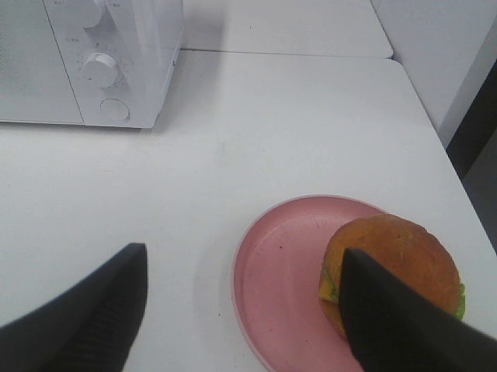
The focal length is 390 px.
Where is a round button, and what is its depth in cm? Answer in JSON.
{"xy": [114, 108], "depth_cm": 50.3}
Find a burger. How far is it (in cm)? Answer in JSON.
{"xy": [401, 244], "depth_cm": 29.5}
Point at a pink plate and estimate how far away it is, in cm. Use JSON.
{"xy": [287, 329], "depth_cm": 33.9}
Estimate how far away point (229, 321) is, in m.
0.35
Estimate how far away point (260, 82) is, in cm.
63.1
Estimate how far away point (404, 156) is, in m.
0.51
